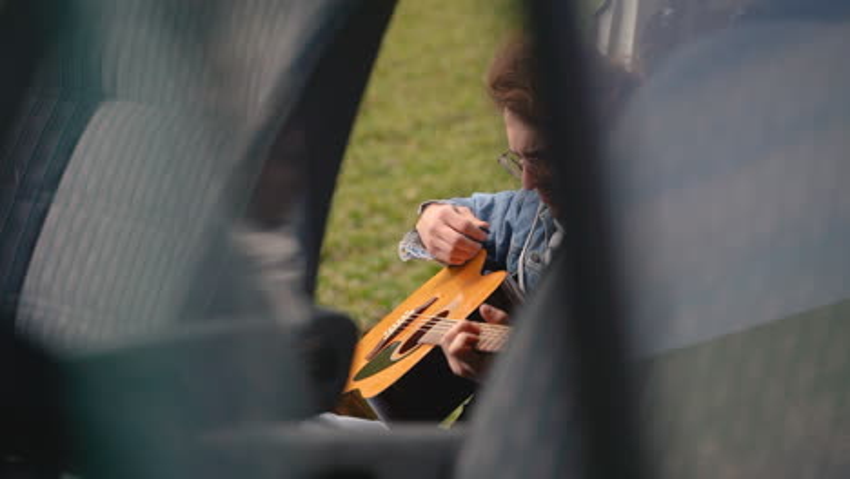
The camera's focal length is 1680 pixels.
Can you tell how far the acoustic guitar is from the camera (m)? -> 4.1
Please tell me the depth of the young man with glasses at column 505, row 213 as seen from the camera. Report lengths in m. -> 3.9
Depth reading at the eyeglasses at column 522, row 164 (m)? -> 3.4
